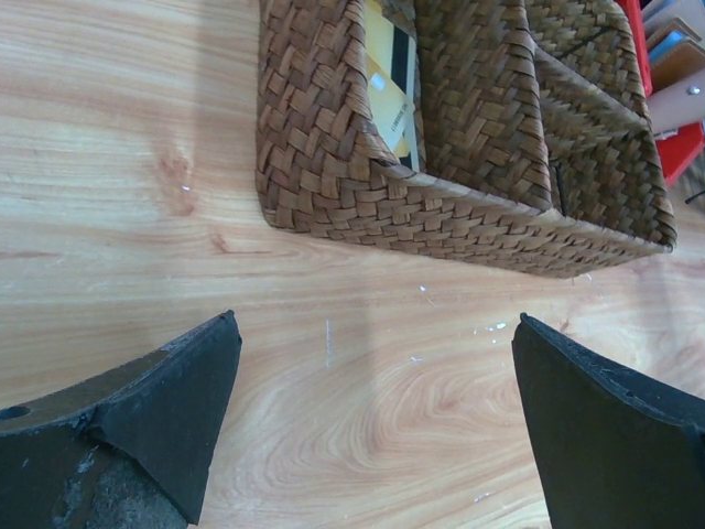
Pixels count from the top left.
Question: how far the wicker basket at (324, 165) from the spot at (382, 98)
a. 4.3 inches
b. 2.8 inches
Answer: a. 4.3 inches

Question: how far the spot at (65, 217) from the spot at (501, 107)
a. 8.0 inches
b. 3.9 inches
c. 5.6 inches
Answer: a. 8.0 inches

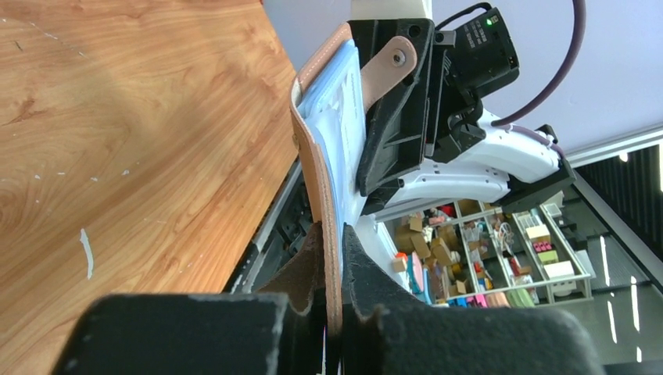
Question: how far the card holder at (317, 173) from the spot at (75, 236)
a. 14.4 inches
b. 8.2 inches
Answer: b. 8.2 inches

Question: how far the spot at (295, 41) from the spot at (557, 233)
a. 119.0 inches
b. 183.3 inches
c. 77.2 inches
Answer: b. 183.3 inches

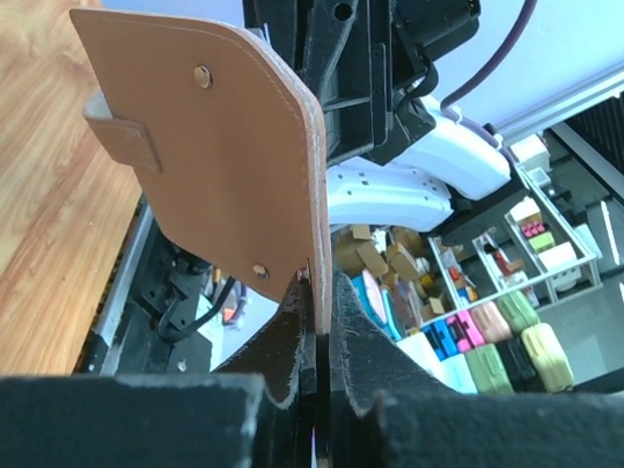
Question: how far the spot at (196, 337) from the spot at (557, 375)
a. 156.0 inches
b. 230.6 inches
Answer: a. 156.0 inches

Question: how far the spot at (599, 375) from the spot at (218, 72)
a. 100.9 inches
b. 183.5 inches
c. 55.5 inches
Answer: b. 183.5 inches

